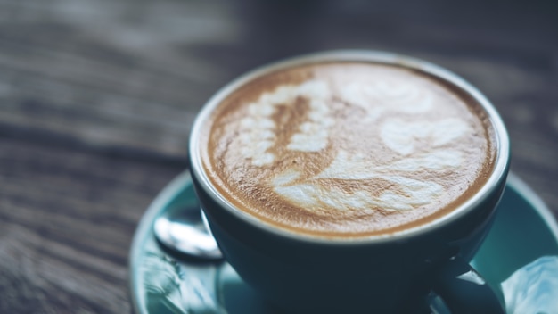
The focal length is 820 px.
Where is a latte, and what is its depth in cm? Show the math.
Location: (346, 147)
Opposite edges: (199, 147), (493, 147)
Size in pixels = 493 - 199 = 294 px
Real size ≈ 9.0 cm
Distance from the camera = focal length * real size / size in pixels = 820 * 9.0 / 294 = 25.1 cm
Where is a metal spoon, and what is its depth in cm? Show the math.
Location: (186, 233)
Opposite edges: (159, 216), (222, 255)
Size in pixels = sqrt((222 - 159)^2 + (255 - 216)^2) = 74 px
Real size ≈ 2.5 cm
Distance from the camera = focal length * real size / size in pixels = 820 * 2.5 / 74 = 27.7 cm
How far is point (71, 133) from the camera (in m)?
0.357
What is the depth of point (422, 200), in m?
0.230
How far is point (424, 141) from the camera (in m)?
0.253
